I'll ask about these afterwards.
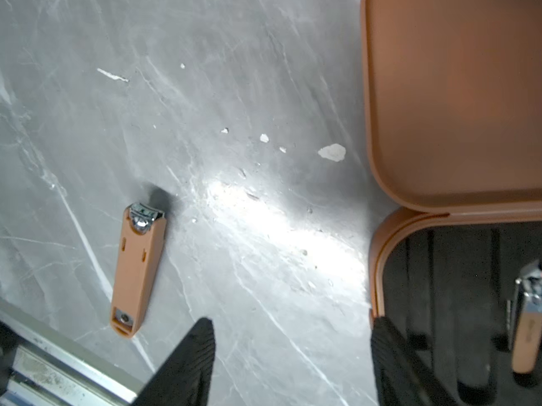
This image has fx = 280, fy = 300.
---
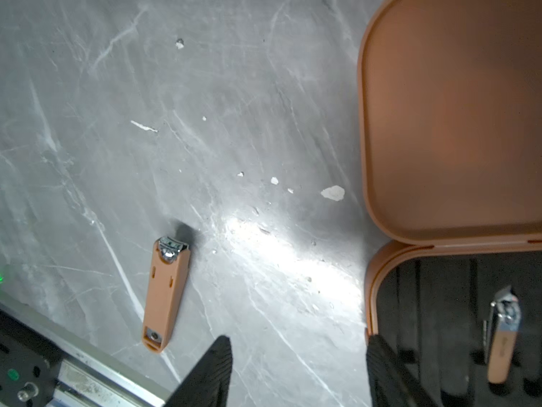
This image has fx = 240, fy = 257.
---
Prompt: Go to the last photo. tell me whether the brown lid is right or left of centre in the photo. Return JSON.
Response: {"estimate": "right"}

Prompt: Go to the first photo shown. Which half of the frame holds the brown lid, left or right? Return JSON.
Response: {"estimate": "right"}

